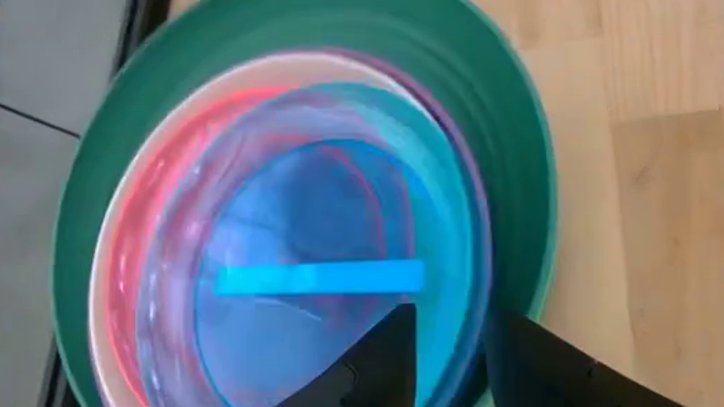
[request] Where's the stacked round plastic plates seen at [313, 262] relative to the claw, left or right?
[reply] Left
